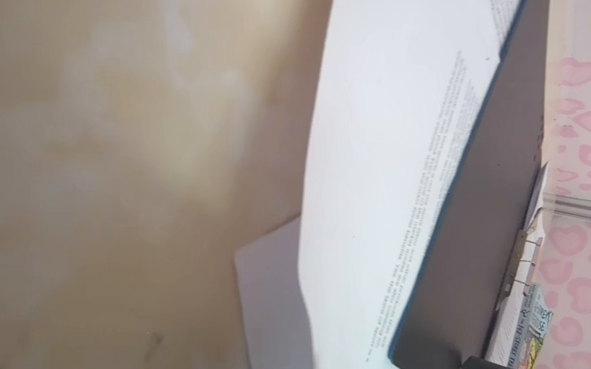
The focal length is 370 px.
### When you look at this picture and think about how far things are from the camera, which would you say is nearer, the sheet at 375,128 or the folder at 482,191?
The sheet.

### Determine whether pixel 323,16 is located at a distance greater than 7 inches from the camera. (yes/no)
No.

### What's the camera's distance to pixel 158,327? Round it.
0.08 metres.

